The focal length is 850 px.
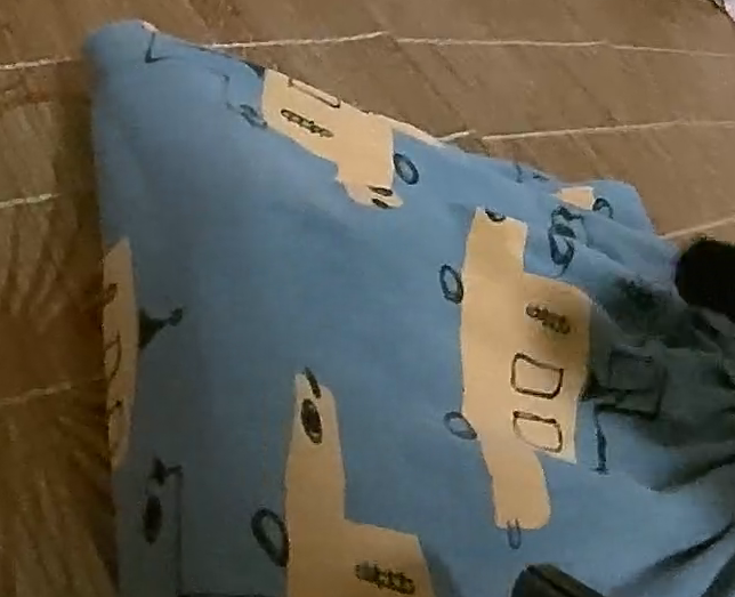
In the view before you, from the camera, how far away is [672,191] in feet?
1.207

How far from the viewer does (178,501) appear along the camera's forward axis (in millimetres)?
144

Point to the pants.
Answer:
(347, 397)

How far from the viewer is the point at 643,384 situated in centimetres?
22.7

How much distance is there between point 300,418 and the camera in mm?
161

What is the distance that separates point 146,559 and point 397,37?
0.267 m

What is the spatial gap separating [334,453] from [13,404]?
72mm

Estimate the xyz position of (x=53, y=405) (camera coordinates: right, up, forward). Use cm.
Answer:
(-6.9, -2.3, 17.7)

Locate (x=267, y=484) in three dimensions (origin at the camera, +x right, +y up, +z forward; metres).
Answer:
(-0.018, -0.033, 0.149)

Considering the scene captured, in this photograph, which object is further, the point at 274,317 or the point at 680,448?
the point at 680,448

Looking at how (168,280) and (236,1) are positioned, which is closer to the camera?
(168,280)

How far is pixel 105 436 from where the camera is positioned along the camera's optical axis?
0.587ft

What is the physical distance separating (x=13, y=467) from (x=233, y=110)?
10.2 centimetres

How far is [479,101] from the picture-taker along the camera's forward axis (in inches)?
13.51

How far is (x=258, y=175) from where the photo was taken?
194mm

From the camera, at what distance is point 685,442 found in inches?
8.81
